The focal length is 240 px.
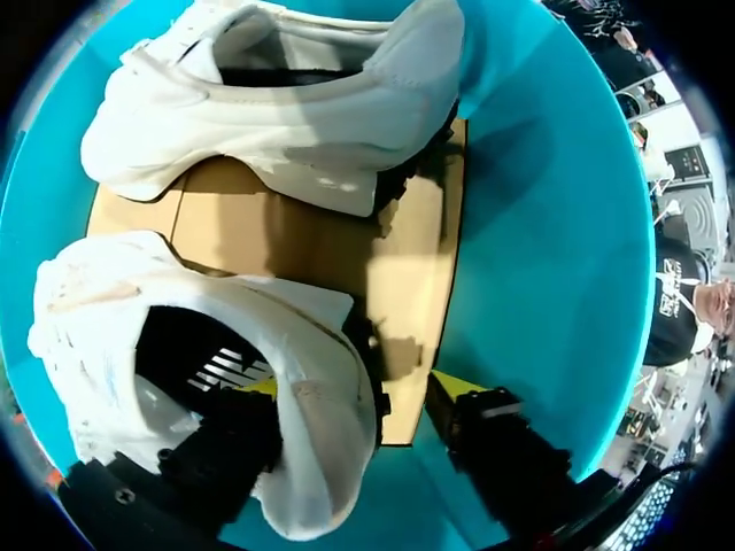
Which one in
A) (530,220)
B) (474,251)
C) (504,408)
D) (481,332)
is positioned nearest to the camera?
(504,408)

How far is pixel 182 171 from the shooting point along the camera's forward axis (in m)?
0.129

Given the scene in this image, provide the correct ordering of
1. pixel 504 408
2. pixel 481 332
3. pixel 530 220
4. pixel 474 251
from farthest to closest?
pixel 474 251, pixel 481 332, pixel 530 220, pixel 504 408

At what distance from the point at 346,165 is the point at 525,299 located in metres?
0.104

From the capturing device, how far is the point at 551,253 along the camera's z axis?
8.0 centimetres

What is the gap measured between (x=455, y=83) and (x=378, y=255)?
0.113m

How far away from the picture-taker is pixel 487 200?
0.134m

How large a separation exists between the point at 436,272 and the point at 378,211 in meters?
0.058

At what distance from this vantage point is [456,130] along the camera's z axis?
0.163 m

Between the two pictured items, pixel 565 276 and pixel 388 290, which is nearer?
pixel 565 276

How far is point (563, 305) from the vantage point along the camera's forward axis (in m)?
0.071

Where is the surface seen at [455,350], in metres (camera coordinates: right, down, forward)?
(0.058, 0.045, 0.145)

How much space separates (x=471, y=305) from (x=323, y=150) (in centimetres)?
11.8

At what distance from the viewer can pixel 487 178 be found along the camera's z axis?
0.134 meters

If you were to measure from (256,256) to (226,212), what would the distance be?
0.040 metres

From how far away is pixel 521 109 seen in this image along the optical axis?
9.4 cm

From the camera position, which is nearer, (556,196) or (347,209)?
(556,196)

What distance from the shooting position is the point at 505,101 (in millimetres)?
107

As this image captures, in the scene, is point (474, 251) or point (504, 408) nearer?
point (504, 408)

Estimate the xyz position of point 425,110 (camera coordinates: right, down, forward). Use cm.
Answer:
(2.2, -6.2, 7.1)

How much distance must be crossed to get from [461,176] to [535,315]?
125 millimetres

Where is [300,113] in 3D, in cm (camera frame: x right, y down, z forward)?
(-2.3, -5.8, 6.7)

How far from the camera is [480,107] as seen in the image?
5.51 inches
